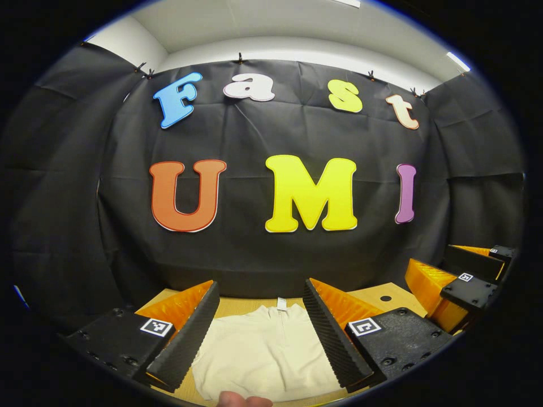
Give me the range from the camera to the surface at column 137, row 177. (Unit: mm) Close to 565 mm.
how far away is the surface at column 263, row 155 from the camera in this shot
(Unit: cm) 62.1 cm.
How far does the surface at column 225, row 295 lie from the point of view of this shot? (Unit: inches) Depth: 24.1 in.
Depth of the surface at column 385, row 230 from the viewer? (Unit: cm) Looks like 63.6 cm.
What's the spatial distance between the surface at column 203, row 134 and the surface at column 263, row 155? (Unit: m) Around 0.256 m, point to point.
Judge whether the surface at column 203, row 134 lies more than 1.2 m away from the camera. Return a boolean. False
